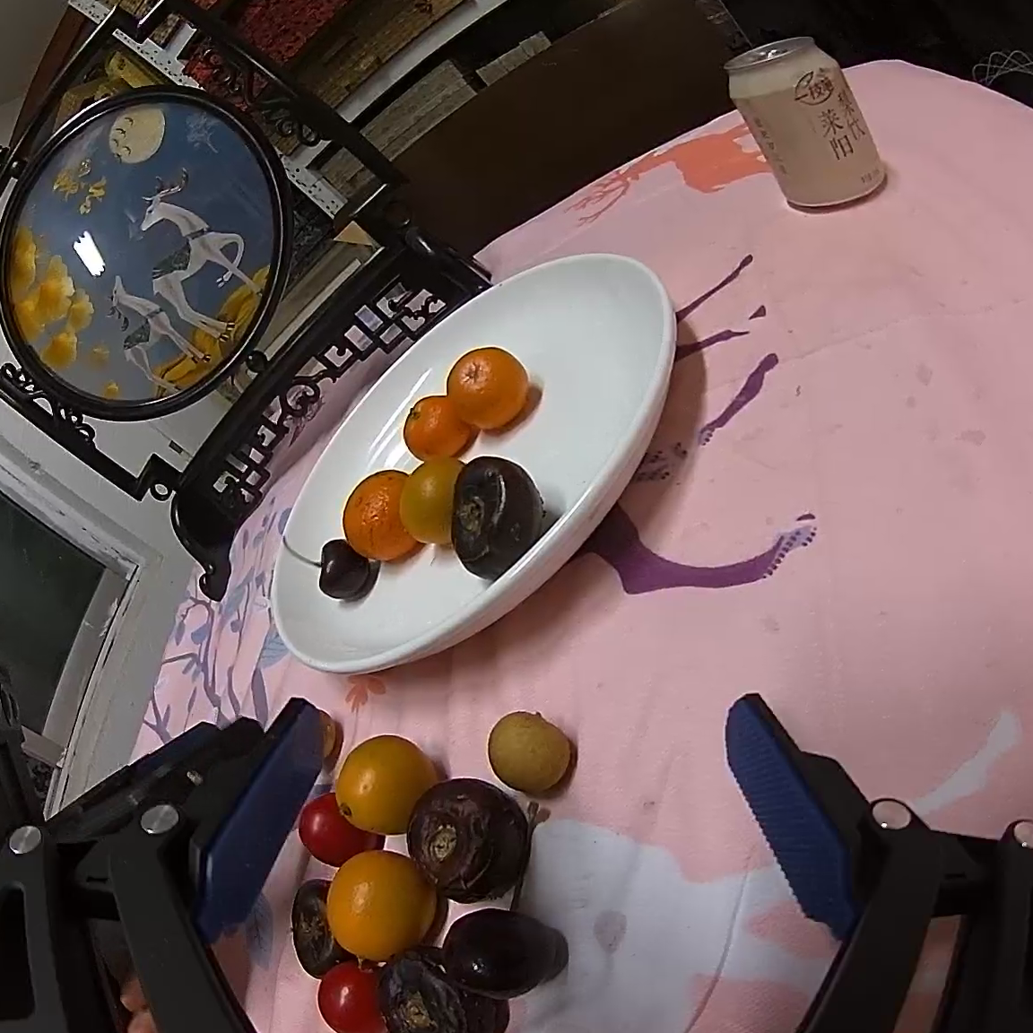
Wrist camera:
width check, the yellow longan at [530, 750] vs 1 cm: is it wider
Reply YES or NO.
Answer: YES
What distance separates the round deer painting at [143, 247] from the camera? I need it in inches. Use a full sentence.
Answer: The camera sees the round deer painting at [143, 247] at a depth of 12.7 in.
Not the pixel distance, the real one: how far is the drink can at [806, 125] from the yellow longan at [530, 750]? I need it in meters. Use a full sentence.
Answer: A string stretched from the drink can at [806, 125] to the yellow longan at [530, 750] would measure 0.295 m.
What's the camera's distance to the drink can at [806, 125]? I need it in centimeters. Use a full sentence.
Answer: The drink can at [806, 125] is at a depth of 17.9 cm.
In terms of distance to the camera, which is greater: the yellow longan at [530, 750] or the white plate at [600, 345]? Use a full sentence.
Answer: Between the white plate at [600, 345] and the yellow longan at [530, 750], the one that lies farther from the camera is the white plate.
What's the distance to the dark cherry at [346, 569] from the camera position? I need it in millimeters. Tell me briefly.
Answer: The dark cherry at [346, 569] sits 265 mm from the camera.
